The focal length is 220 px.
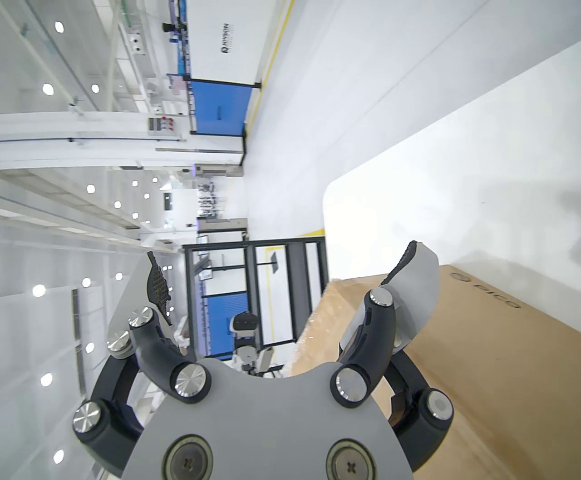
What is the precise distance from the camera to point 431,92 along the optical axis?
89.0cm

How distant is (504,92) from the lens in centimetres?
17.5

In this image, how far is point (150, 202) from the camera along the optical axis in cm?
555.6

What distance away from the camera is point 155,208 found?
5.61 meters

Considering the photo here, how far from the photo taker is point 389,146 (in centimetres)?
115.0

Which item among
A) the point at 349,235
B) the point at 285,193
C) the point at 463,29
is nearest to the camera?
the point at 349,235

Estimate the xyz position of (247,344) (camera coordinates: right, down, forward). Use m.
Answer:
(-0.066, 0.230, 0.445)

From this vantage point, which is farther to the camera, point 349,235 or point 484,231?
point 349,235

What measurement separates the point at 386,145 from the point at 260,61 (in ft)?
9.31

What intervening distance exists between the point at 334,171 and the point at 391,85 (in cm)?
67.7

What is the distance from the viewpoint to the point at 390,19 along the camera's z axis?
101.1 centimetres

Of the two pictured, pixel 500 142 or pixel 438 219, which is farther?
pixel 438 219

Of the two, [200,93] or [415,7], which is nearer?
[415,7]

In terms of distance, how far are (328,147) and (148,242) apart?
18.276 ft

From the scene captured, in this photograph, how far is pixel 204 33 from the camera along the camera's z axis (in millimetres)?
2431

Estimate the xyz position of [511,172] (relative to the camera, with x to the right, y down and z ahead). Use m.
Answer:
(0.212, -0.055, 0.180)

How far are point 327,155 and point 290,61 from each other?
4.263ft

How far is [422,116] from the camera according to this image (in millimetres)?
948

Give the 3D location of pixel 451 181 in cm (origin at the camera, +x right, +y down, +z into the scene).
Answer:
(19.5, -5.7, 23.5)

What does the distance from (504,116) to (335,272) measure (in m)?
0.38

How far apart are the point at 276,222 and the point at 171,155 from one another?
7.790ft

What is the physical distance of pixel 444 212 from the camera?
0.812 feet

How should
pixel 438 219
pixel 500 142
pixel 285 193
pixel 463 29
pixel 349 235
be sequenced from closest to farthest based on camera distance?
1. pixel 500 142
2. pixel 438 219
3. pixel 349 235
4. pixel 463 29
5. pixel 285 193
